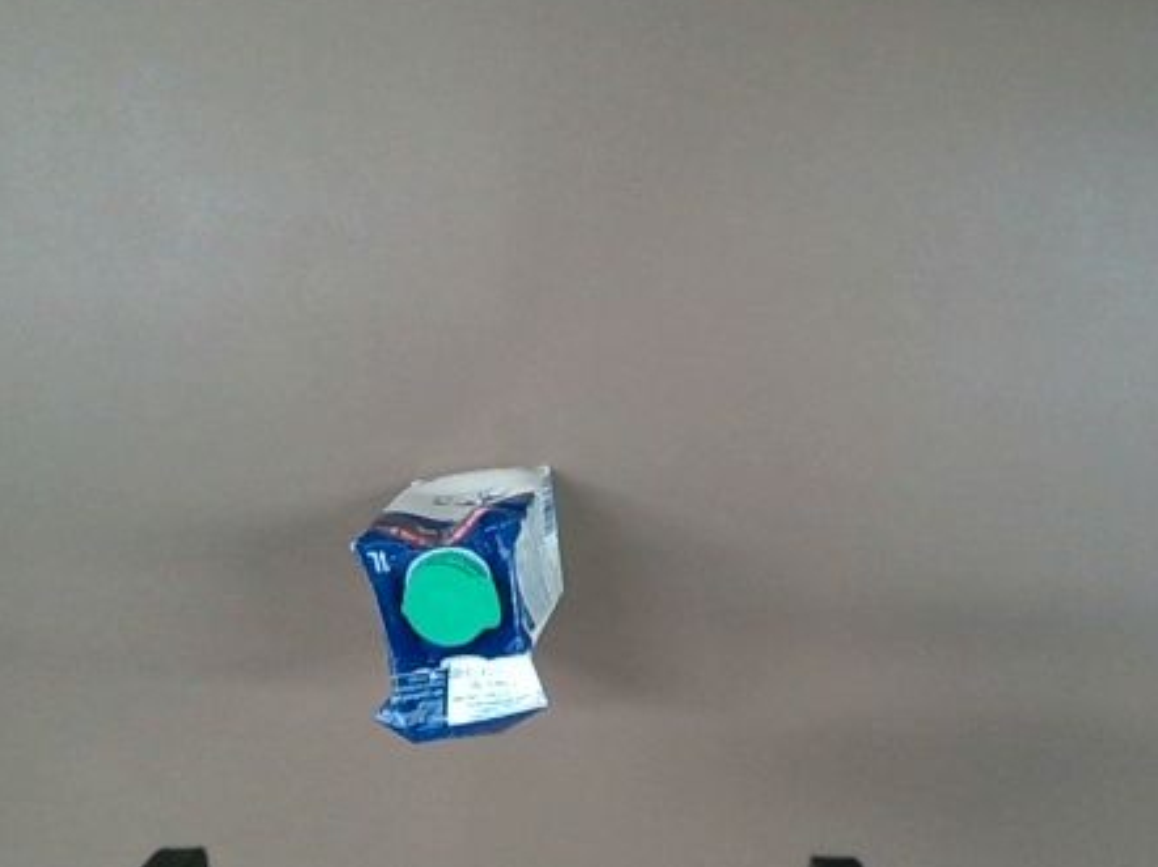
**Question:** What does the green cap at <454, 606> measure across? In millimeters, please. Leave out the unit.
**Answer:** 33

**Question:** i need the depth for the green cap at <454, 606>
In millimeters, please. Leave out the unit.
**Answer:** 350

